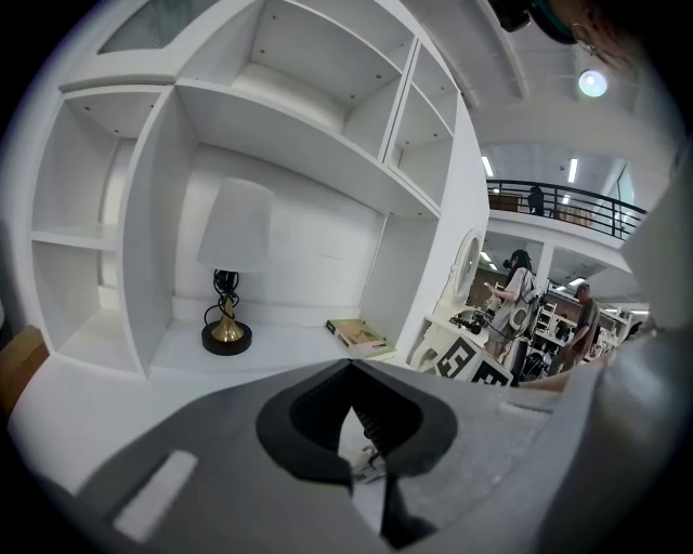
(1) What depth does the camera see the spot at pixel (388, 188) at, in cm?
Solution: approx. 39.0 cm
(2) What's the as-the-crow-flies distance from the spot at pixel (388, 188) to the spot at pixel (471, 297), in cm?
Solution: approx. 617.4 cm
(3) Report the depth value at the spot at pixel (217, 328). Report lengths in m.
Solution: approx. 0.334 m
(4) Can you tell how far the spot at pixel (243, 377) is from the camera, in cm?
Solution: approx. 28.5 cm
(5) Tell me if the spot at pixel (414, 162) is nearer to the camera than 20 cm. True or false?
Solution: false
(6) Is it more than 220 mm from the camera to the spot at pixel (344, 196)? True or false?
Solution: true
